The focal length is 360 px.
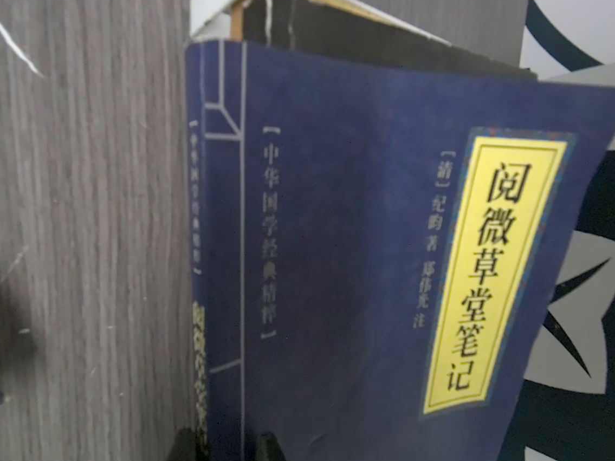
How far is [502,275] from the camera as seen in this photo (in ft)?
0.47

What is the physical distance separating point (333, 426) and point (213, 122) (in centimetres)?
9.0

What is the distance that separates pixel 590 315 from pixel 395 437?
0.26 metres

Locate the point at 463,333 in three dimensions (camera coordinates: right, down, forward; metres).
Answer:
(0.054, 0.035, 0.144)

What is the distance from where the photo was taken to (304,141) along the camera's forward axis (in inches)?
3.53

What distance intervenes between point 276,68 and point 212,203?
3.1 centimetres

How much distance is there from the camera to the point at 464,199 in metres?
0.13

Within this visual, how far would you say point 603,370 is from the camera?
12.67 inches

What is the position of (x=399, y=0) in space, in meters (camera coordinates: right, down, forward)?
(0.046, -0.113, 0.210)

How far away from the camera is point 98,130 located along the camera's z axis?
11.1cm

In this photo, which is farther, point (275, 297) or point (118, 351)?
point (118, 351)

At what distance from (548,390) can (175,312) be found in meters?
0.34

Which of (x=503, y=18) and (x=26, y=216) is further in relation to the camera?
(x=503, y=18)

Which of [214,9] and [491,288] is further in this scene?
[491,288]

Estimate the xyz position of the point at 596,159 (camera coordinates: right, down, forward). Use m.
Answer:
(0.091, -0.021, 0.140)

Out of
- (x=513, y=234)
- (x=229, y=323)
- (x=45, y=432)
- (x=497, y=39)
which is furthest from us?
(x=497, y=39)

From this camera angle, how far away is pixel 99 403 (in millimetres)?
119

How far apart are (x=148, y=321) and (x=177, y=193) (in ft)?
0.15

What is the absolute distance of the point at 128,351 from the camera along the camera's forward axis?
125mm

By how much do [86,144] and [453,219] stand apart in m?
0.12

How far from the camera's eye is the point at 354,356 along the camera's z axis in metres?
0.12

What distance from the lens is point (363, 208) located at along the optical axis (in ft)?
0.35

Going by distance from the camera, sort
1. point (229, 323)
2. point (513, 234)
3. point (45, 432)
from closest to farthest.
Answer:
point (229, 323) → point (45, 432) → point (513, 234)
